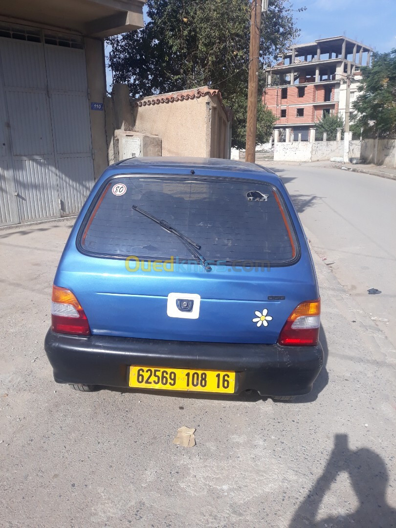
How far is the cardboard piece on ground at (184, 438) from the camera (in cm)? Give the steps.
Endpoints: (172, 442), (195, 442)
Physical size: about 15.0 cm
Apparent size = 195 - 172 = 23 px
Focal length: about 440 px
Depth = focal length * physical size / apparent size = 440 * 15.0 / 23 = 287.0 cm
